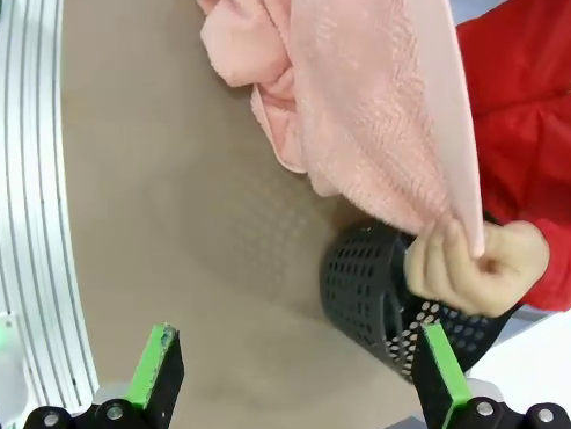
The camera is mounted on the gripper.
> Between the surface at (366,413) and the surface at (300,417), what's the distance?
approx. 133 mm
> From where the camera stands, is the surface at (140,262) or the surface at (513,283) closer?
the surface at (513,283)
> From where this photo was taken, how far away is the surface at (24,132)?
approx. 608 mm
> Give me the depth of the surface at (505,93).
approx. 567 mm
